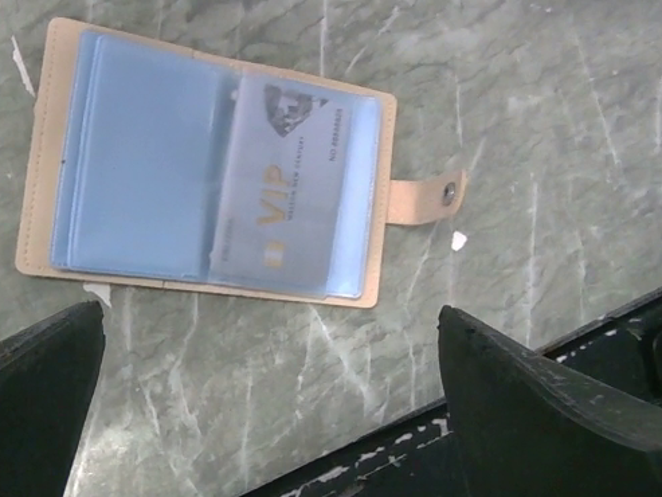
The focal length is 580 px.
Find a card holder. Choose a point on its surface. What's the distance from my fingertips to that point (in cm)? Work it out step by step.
Where the fingertips would meet: at (268, 316), depth ≈ 14.9 cm
Card holder: at (208, 184), depth ≈ 25.3 cm
Ahead = object depth - fingertip depth = 25.3 - 14.9 = 10.4 cm
Right of the fingertips ≈ -3.0 cm
Down from the fingertips ≈ -4.5 cm
Distance = sqrt(ahead^2 + right^2 + down^2) = sqrt(10.4^2 + (-3.0)^2 + (-4.5)^2) = 11.7 cm
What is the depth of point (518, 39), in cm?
31.2
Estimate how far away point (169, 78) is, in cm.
24.4
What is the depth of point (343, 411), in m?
0.28
